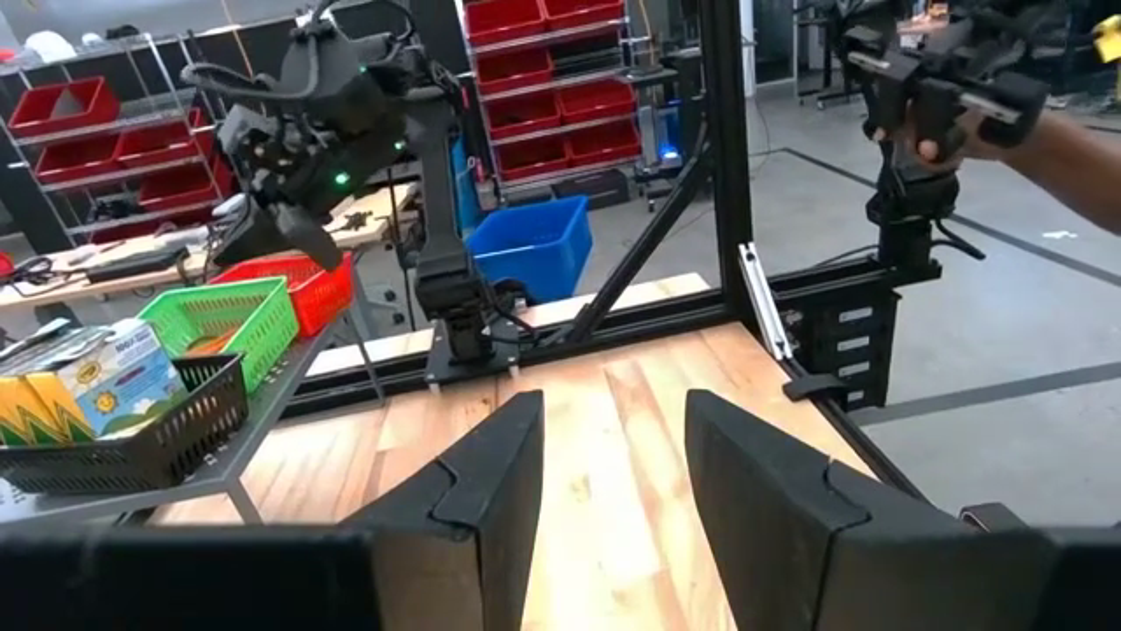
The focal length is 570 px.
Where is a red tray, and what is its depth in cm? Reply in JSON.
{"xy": [32, 123], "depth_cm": 394.0}
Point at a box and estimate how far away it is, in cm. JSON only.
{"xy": [91, 382], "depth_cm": 37.0}
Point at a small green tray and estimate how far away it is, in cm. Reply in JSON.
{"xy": [197, 312], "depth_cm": 58.8}
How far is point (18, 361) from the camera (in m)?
0.38
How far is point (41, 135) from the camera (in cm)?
394.7
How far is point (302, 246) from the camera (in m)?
0.46
